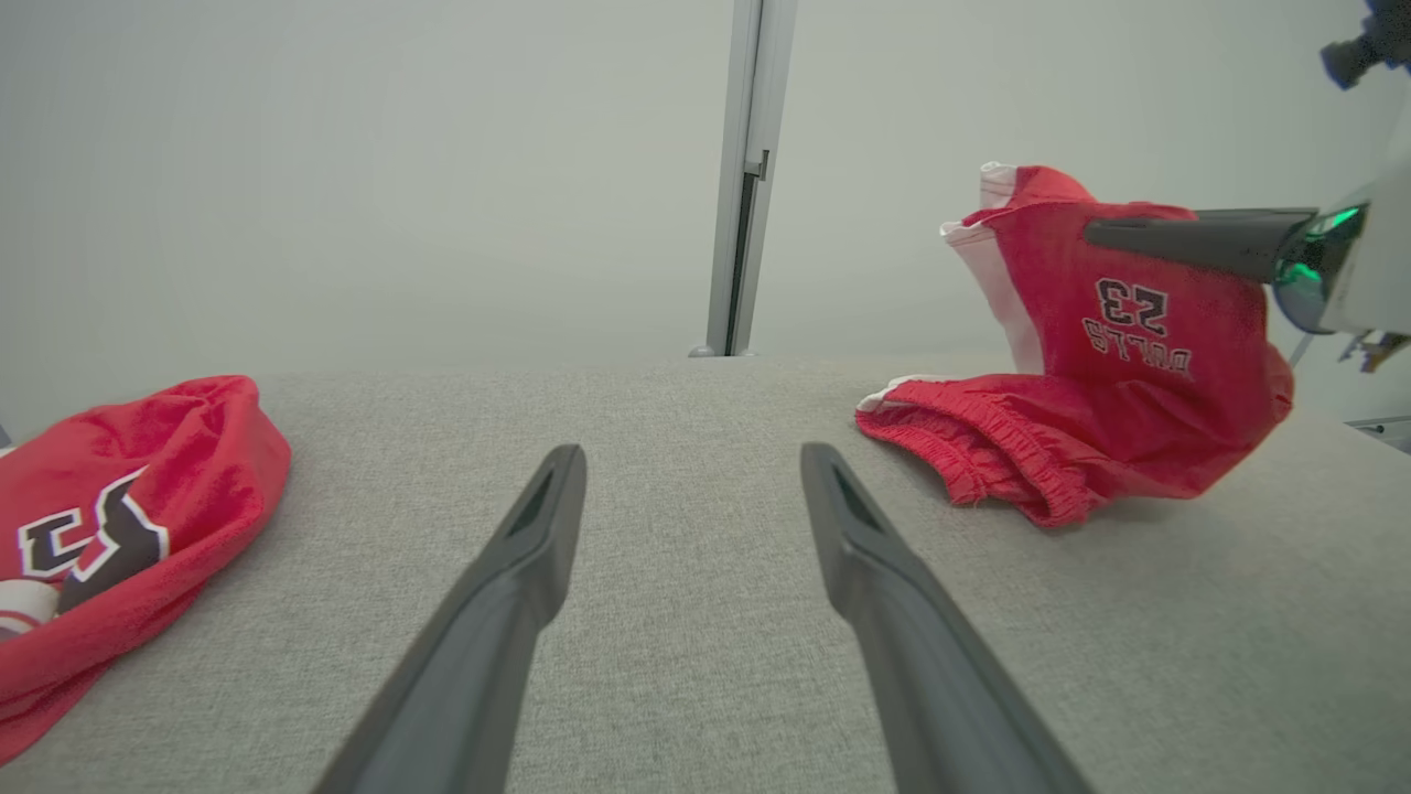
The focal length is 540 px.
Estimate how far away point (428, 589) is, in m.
0.22
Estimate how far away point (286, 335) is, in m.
0.66
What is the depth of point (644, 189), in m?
0.66
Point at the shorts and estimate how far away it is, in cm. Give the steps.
Location: (1135, 374)
Endpoints: (1024, 514), (1169, 206)
Size in the image = √((1169 - 1024)² + (514 - 206)²) = 340 px
True size ≈ 15.6 cm
Distance = focal length × true size / size in the image = 540 × 15.6 / 340 = 24.8 cm
